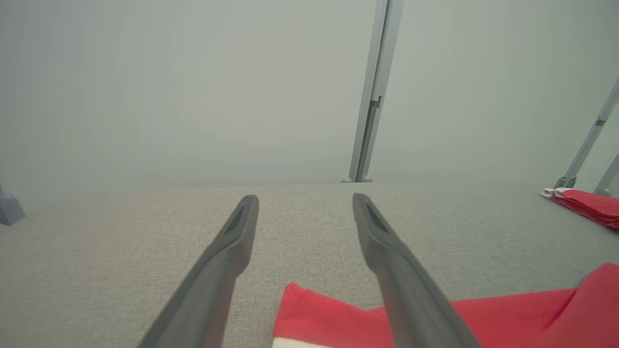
Can you measure the garment at x=329, y=314 to the spot at pixel x=249, y=329? Reply in plain English.
Between the garment at x=329, y=314 and the spot at pixel x=249, y=329, the distance is 6.8 cm.

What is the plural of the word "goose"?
The plural of "goose" is "geese".

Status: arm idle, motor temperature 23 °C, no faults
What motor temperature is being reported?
The motor temperature is reported as 23 °C.

Compare the depth of the spot at pixel x=545, y=267 and the garment at x=329, y=314. Which is farther? Reply in plain English.
Checking the spot at pixel x=545, y=267 against the garment at x=329, y=314, the farther from the camera turns out to be the spot at pixel x=545, y=267.

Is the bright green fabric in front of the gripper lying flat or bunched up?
There's no bright green fabric there; the fabric near the gripper is red with a bit of white.

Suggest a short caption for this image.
Gripper above red fabric

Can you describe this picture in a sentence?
Two gripper fingers reach over a grey, carpet-like surface with red fabric lying on it, in front of a pale wall and some metal posts.

